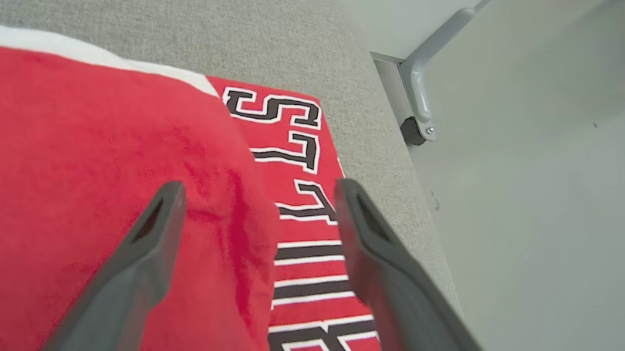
From the lens, the spot at pixel 57,194 is about 11.4 centimetres away.
The spot at pixel 159,53 is at a depth of 19.3 centimetres.
From the lens, the spot at pixel 347,197 is about 10.1 centimetres away.
In camera coordinates, the spot at pixel 294,316 has a depth of 15.5 centimetres.
In this image, the depth of the spot at pixel 79,254 is roughly 11.2 centimetres.
Relative to the camera, the spot at pixel 311,174 sits at a depth of 20.0 centimetres.
